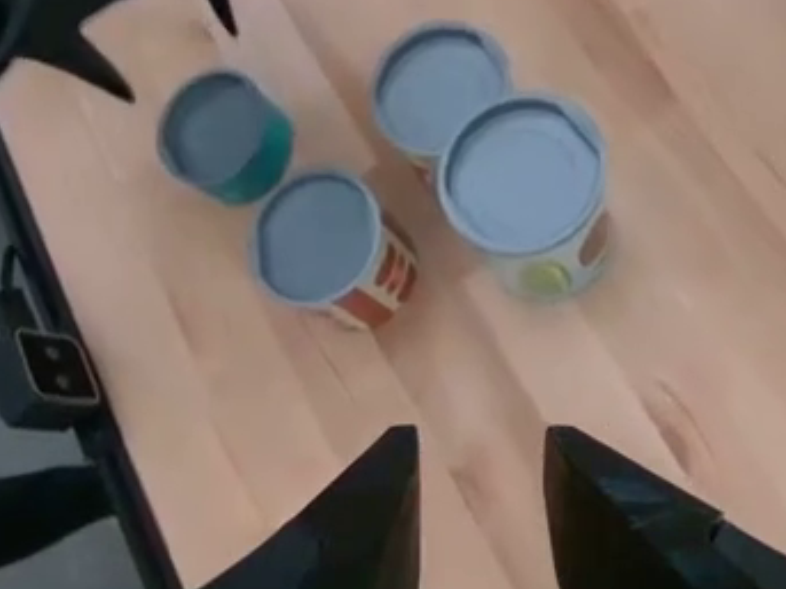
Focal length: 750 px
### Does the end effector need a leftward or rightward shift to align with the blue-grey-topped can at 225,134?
left

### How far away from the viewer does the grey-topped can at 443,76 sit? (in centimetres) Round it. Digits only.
33

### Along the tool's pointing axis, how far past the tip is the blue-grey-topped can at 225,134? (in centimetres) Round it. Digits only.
30

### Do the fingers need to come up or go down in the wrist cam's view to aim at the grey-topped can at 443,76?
up

